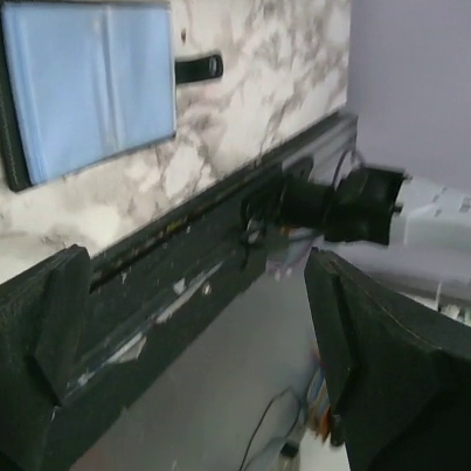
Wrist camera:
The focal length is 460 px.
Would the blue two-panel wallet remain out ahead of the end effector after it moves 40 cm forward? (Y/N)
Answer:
N
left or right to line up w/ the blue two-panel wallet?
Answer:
Left
